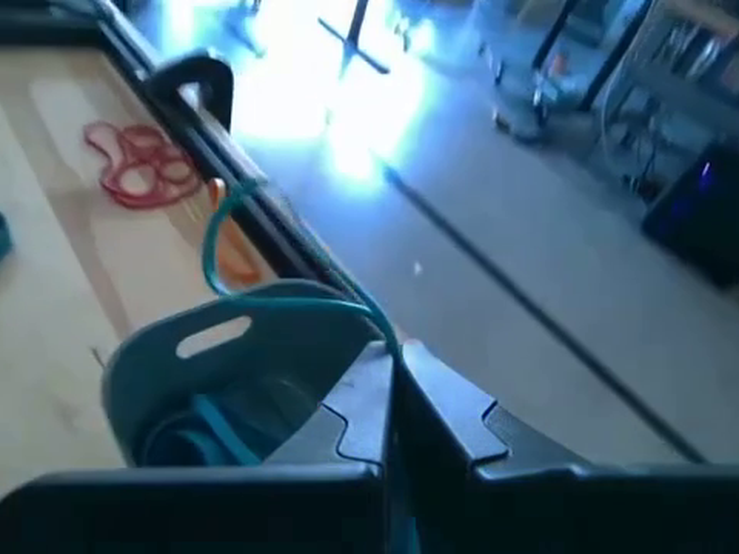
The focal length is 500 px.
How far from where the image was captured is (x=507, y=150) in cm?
266.6

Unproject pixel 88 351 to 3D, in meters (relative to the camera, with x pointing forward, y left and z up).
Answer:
(0.226, 0.131, -0.035)

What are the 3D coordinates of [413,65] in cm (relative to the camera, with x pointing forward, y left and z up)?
(318.1, -27.6, 134.3)

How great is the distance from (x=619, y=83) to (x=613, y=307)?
1.407 metres

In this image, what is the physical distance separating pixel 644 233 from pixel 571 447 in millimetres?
1458

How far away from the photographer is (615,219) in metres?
2.449

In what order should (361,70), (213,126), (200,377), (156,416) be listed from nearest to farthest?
(156,416), (200,377), (213,126), (361,70)

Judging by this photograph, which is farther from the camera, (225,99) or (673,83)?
(673,83)

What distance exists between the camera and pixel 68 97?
36.1cm

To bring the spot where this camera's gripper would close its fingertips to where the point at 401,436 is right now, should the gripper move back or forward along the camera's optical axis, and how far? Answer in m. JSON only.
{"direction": "back", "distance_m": 0.020}

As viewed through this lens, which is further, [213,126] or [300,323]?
[213,126]

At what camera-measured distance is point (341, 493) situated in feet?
0.112

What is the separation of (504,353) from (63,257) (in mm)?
1457

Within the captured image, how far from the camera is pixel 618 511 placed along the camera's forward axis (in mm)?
35

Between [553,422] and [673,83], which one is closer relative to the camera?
[553,422]

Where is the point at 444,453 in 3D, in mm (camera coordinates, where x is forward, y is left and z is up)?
(69, -10, -24)

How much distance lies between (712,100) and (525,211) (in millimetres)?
1030

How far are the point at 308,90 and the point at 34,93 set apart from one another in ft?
7.600

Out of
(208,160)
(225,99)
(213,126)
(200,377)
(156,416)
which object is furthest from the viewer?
(225,99)

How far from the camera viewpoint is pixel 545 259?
2.022 metres

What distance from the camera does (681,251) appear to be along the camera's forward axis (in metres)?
2.354

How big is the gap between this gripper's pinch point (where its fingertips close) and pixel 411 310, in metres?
1.494

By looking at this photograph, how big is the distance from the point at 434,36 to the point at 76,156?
3854 millimetres

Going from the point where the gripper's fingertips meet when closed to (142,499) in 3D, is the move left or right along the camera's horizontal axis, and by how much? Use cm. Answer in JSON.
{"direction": "left", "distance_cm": 2.2}

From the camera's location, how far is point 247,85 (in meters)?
2.360

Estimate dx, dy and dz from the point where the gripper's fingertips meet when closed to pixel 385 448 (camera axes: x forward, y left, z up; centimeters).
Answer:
(-4.7, 0.4, -0.3)

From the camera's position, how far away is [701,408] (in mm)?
1661
